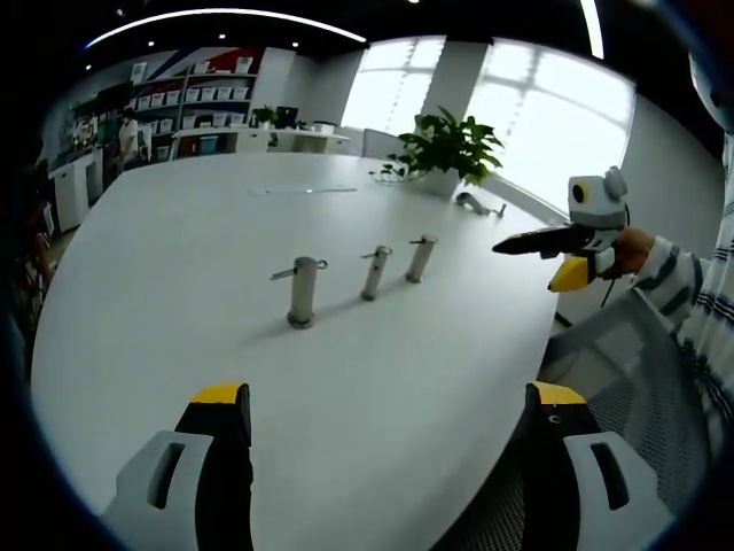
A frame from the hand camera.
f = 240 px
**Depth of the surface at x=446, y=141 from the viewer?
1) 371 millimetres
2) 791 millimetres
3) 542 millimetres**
2)

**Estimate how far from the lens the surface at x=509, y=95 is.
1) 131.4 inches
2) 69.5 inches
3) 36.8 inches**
2)

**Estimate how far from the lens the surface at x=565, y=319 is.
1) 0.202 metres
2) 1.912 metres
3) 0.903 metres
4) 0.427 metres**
2)

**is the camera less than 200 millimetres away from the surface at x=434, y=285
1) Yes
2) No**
2)

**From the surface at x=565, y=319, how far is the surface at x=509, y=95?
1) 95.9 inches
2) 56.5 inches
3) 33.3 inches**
1)

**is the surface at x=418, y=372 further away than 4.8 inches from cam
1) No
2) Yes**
2)

